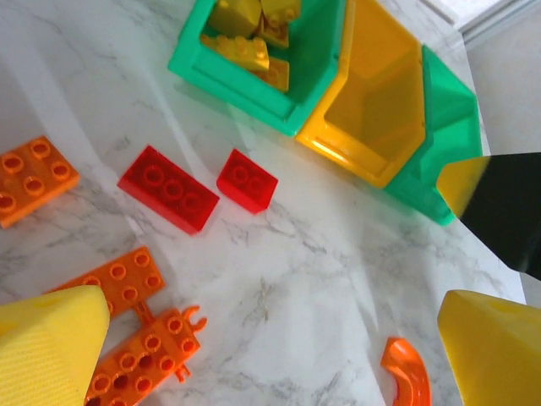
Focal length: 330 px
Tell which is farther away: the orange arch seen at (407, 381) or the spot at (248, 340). The orange arch seen at (407, 381), by depth.
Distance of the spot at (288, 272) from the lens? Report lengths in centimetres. Roughly 29.1 cm from the viewpoint.
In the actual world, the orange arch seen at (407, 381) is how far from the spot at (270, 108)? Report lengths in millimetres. 291 mm or so.
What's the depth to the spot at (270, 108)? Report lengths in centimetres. That's 28.1 cm.
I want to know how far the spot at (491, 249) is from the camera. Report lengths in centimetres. The spot at (491, 249) sits about 16.2 cm away.
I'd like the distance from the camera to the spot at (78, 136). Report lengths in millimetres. Depth: 224 mm.
